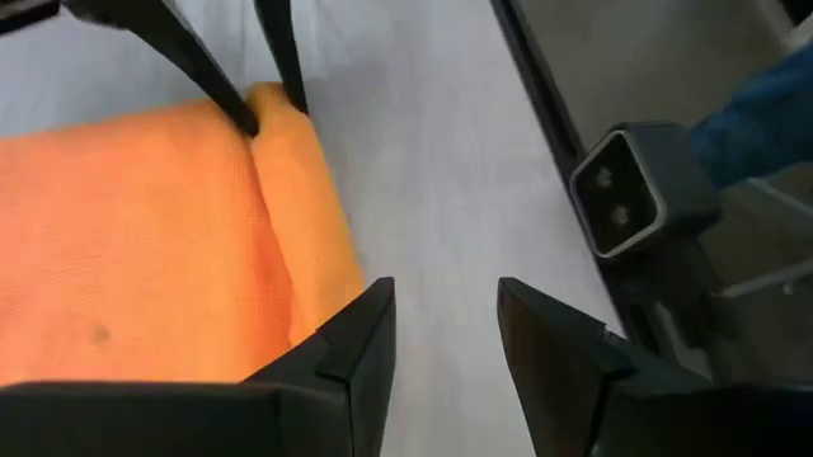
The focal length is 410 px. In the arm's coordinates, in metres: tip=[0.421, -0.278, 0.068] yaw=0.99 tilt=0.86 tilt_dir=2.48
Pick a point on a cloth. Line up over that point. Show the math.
Cloth: at (179, 265)
Spot straight below the gripper: (421, 357)
Gap right in the picture ~ -0.105 m
Gap up in the picture ~ 0.038 m
Picture right, in the arm's axes = (cos(yaw), sin(yaw)) = (cos(0.99), sin(0.99)) = (0.549, 0.836)
Picture up, in the arm's axes = (-sin(yaw), cos(yaw)) = (-0.836, 0.549)
Move = gap right * picture right + gap up * picture up = -0.105 * (0.549, 0.836) + 0.038 * (-0.836, 0.549) = (-0.089, -0.067) m
Target = tip + move = (0.421, -0.278) + (-0.089, -0.067) = (0.332, -0.345) m
Length of the move = sqrt((-0.089)**2 + (-0.067)**2) = 0.111 m
Already lined up (within 0.02 m)? 0.111 >= 0.02, so no
